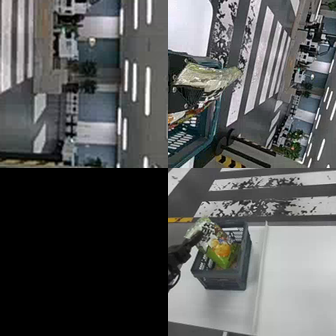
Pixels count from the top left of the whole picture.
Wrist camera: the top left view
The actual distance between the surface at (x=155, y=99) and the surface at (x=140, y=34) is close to 2.67 m.
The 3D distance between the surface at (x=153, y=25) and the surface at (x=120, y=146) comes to 5.77 m.
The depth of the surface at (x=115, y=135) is 12.67 m.
